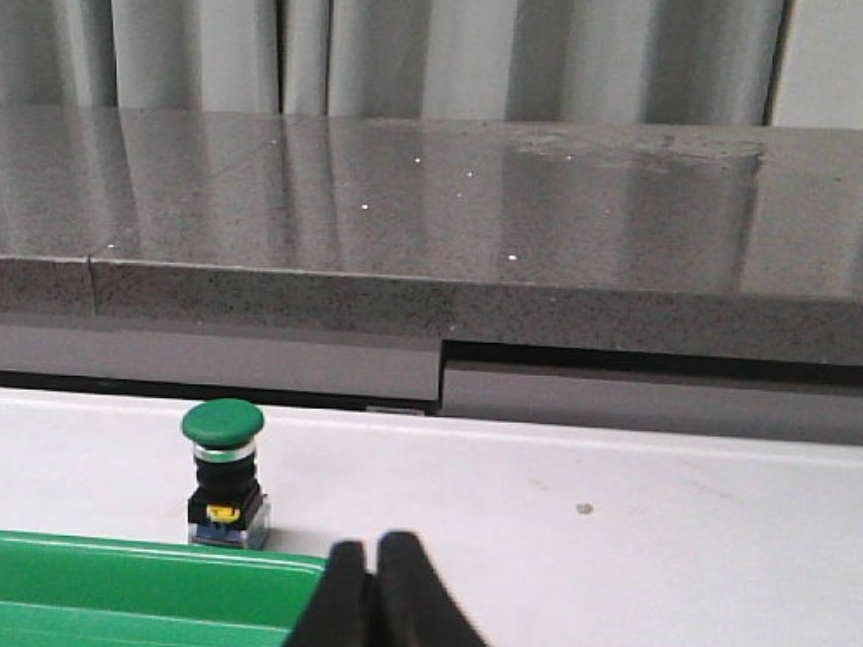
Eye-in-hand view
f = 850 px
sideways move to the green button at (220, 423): left by 7 cm
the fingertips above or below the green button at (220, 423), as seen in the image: below
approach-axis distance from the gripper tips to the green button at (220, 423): 26 cm
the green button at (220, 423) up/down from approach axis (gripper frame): down by 9 cm
